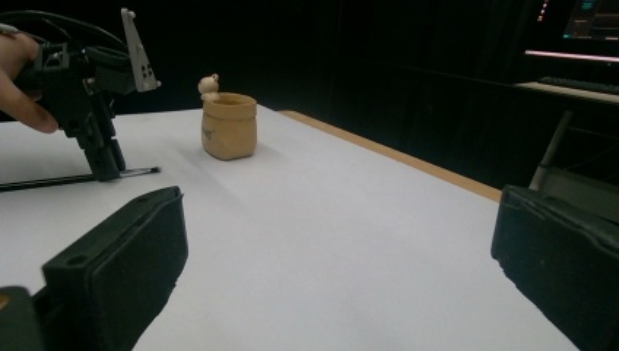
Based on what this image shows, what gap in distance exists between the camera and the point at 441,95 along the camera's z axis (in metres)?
1.770

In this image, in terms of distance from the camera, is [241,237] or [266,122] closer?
[241,237]

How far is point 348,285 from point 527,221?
0.185 meters

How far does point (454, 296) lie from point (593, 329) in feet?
0.659

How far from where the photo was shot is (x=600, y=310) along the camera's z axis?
62 millimetres

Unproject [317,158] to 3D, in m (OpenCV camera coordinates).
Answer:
(0.013, -0.025, 0.478)

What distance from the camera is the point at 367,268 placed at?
26.6cm

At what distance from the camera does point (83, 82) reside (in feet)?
0.981

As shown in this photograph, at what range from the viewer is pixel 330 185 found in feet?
1.323

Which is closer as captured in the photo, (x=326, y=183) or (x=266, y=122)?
(x=326, y=183)

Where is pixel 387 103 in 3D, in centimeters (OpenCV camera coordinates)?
(41.9, -38.4, 169.1)

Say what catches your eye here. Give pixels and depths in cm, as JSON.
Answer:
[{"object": "brush", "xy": [81, 177], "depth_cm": 34.4}]

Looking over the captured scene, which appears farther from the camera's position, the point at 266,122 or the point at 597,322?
the point at 266,122

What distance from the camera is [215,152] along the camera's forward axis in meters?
0.435

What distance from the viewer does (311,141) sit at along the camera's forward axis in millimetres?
550

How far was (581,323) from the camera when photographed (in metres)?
0.066

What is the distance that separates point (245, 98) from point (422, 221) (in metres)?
0.289

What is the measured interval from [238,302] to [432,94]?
176.7 centimetres
